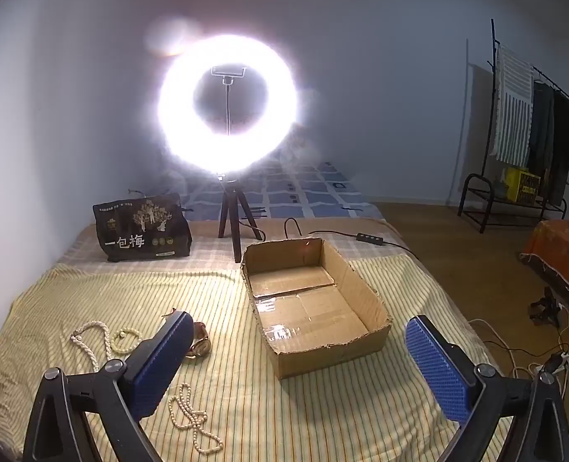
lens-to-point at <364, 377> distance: 29.2cm
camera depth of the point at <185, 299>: 43.8cm
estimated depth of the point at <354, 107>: 163.2cm
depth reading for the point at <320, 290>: 46.4cm
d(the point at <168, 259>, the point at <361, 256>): 45.4cm
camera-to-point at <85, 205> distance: 67.0cm
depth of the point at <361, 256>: 57.6cm
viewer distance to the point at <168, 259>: 55.9cm
